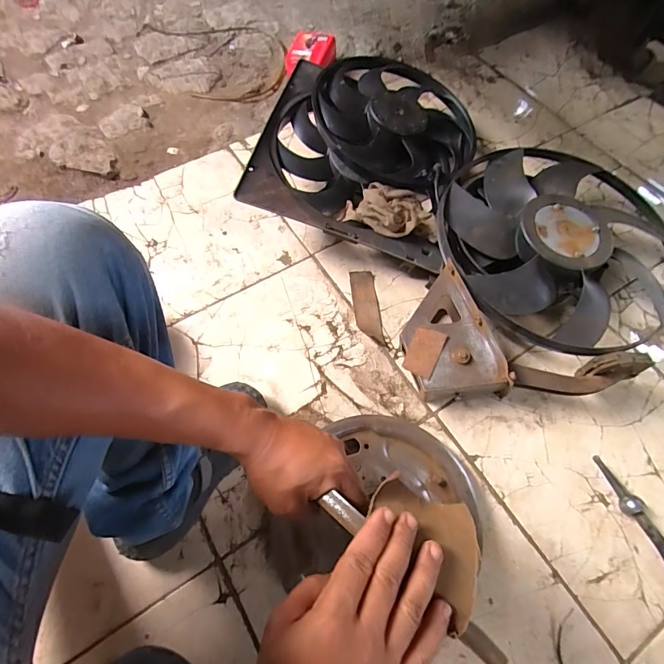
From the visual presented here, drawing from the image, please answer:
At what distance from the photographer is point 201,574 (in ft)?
1.841

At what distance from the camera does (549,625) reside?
0.536m

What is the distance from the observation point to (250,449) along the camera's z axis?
1.020 feet

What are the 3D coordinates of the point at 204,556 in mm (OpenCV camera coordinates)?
(-185, 328, 571)

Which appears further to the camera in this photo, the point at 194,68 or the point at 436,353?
the point at 194,68

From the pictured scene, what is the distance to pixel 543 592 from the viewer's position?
0.555 meters

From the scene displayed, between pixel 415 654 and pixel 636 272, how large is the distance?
823mm

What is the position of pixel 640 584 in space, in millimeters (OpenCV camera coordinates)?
(439, 360, 557)

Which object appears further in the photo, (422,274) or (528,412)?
(422,274)

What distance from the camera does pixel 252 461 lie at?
313mm

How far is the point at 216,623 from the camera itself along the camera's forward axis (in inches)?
21.14

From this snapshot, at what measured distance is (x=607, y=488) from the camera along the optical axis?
612mm

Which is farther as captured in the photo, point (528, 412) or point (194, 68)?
point (194, 68)

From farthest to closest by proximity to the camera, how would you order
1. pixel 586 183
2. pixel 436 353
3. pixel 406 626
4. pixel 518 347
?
pixel 586 183 → pixel 518 347 → pixel 436 353 → pixel 406 626

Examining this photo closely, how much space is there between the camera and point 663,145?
896mm

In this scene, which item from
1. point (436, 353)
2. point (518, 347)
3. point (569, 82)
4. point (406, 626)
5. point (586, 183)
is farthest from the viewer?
point (569, 82)

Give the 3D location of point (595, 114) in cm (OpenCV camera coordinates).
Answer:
(64.3, -53.0, 95.4)

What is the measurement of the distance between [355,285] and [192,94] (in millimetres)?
690

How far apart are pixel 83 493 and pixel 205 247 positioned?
1.892 ft

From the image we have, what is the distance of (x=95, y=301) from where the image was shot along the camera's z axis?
1.027 feet

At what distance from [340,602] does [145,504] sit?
0.320 m

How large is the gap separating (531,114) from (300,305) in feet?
2.482

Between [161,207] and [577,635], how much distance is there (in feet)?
3.392
